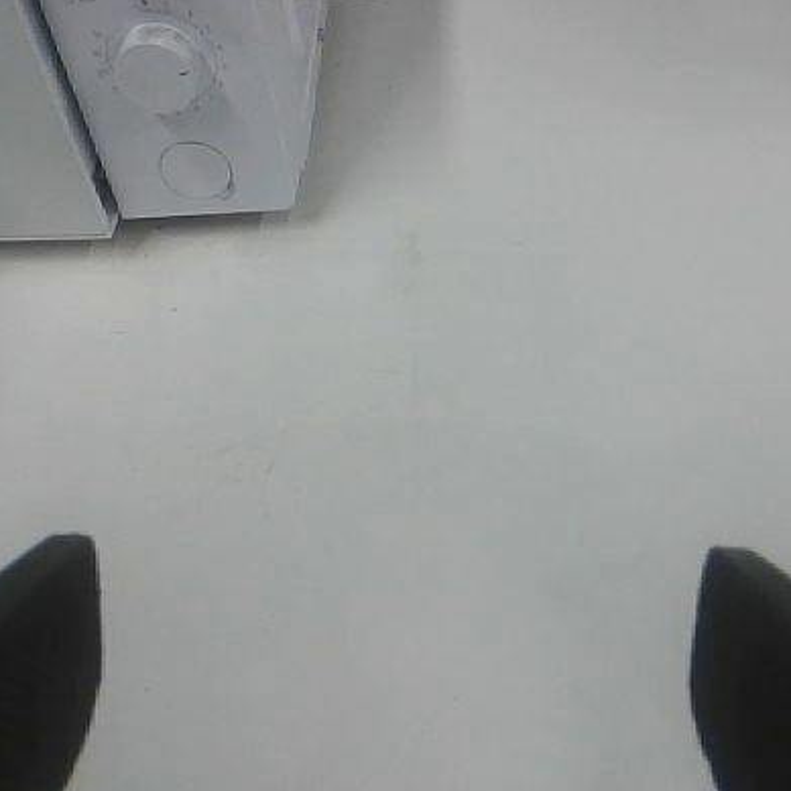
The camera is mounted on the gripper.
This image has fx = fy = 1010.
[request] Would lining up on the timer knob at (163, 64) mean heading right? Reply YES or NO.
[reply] NO.
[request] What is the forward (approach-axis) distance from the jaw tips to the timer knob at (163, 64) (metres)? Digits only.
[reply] 0.350
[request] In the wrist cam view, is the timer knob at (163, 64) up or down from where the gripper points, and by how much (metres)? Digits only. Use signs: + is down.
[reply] -0.030
